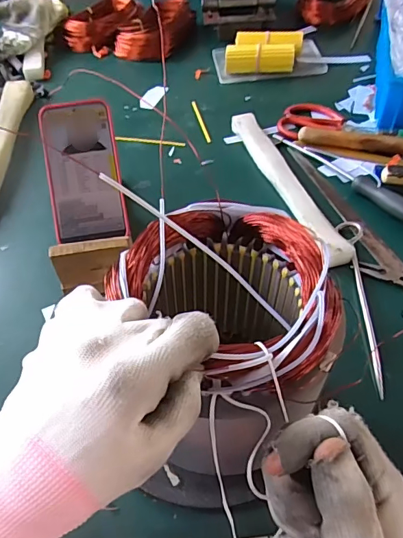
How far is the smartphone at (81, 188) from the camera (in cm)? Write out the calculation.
Edges: (71, 102), (93, 240)
True span across the line of sight ~ 16.0 cm
Apparent span = sqrt((93 - 71)**2 + (240 - 102)**2) = 140 px
Focal length ~ 450 px
Distance from the camera = focal length * true span / apparent span = 450 * 16.0 / 140 = 51.4 cm
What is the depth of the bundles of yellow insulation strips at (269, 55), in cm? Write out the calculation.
Edges: (224, 52), (301, 50)
True span across the line of sight ~ 12.8 cm
Apparent span = sqrt((301 - 224)**2 + (52 - 50)**2) = 77 px
Distance from the camera = focal length * true span / apparent span = 450 * 12.8 / 77 = 74.8 cm
